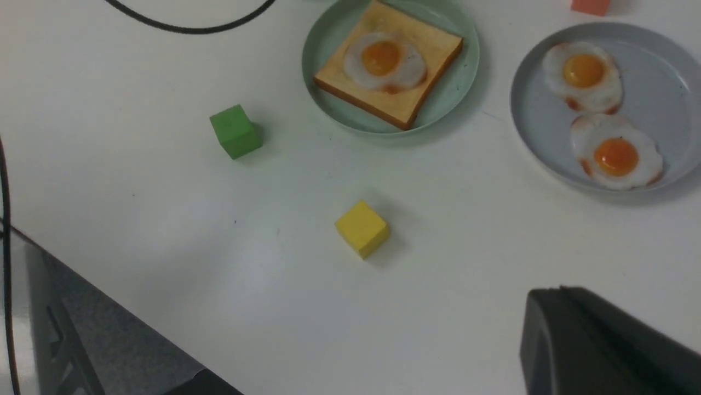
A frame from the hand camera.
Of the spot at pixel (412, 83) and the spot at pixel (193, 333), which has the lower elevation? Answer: The spot at pixel (193, 333).
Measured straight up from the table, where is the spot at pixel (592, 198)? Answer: 0.00 m.
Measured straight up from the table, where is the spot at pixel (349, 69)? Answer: 0.02 m.
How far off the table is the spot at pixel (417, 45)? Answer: 0.02 m.
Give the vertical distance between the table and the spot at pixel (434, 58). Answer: 0.02 m.
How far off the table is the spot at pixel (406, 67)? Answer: 0.02 m.
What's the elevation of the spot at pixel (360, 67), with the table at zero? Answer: 0.02 m.
